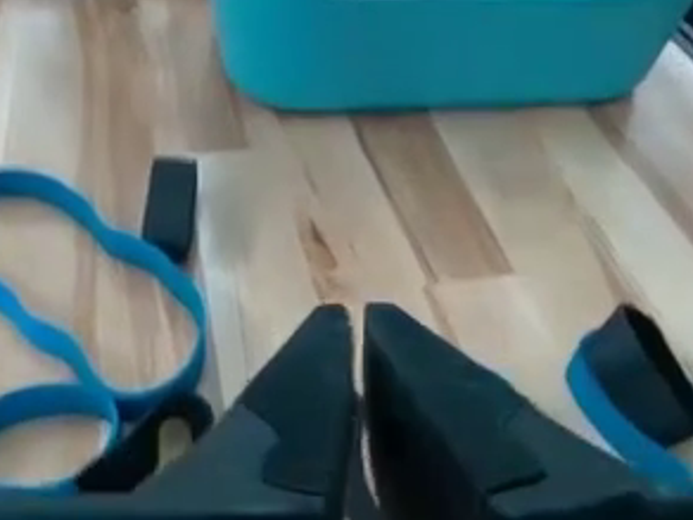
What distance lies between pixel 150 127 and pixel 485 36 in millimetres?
175

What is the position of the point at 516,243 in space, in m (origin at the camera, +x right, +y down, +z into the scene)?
(0.075, -0.008, 0.351)

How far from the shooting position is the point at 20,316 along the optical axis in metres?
0.285

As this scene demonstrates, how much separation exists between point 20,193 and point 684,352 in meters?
0.292

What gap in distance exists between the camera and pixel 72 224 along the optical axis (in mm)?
333

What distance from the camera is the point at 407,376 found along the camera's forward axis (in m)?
0.083

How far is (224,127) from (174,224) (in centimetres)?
9.1

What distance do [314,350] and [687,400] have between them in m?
0.223

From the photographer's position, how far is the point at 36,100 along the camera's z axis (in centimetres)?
39.5

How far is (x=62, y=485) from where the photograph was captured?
0.774ft

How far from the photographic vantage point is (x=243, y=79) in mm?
396

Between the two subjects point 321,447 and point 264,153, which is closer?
point 321,447

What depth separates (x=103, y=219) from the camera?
0.321 meters

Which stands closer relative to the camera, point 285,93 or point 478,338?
point 478,338

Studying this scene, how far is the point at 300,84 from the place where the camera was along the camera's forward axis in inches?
15.19

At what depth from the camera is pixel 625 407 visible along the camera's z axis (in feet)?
0.903

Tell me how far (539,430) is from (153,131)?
34.3cm

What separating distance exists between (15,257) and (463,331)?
7.42 inches

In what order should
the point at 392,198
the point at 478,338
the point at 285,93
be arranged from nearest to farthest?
the point at 478,338
the point at 392,198
the point at 285,93

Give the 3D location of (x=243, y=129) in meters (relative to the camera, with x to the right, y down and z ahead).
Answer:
(-0.054, -0.068, 0.392)

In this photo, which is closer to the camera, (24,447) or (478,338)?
(24,447)

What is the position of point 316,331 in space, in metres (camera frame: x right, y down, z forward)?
(-0.004, 0.009, 0.096)

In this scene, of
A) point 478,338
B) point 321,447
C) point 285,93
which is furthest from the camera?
point 285,93
